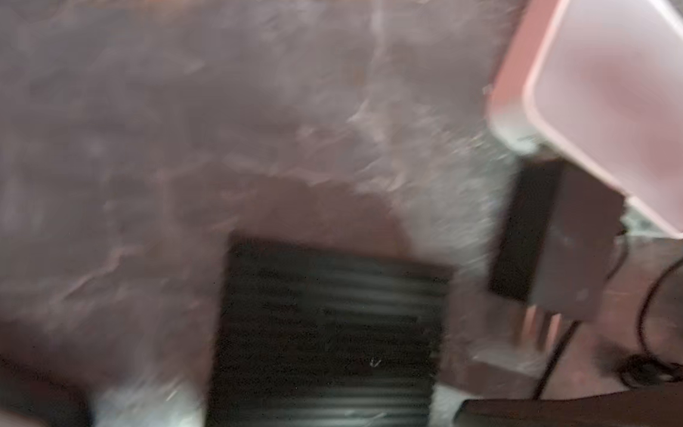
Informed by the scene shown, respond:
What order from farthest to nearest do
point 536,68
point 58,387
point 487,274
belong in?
point 487,274 → point 536,68 → point 58,387

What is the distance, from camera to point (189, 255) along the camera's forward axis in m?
0.127

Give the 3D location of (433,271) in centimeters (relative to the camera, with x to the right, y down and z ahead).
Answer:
(2.9, 1.7, 12.1)

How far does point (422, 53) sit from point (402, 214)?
2.12 inches

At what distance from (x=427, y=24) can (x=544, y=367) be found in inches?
5.45

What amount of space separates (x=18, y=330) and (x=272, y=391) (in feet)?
0.227

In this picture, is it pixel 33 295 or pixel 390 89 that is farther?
pixel 390 89

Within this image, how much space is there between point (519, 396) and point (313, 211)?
11.4cm

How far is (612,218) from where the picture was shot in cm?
13.9

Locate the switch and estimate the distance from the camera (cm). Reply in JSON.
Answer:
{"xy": [321, 353], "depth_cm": 11.2}

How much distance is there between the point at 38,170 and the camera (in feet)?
0.387

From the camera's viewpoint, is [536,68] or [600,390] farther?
[600,390]

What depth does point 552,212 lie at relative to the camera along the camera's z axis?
13.2cm

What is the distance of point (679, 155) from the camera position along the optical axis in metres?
0.153

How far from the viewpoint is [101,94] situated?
0.122 m

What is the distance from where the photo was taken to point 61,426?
0.350ft

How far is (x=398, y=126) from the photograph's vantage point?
0.144 meters

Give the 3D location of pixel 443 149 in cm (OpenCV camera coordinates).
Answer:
(3.9, -2.2, 14.8)
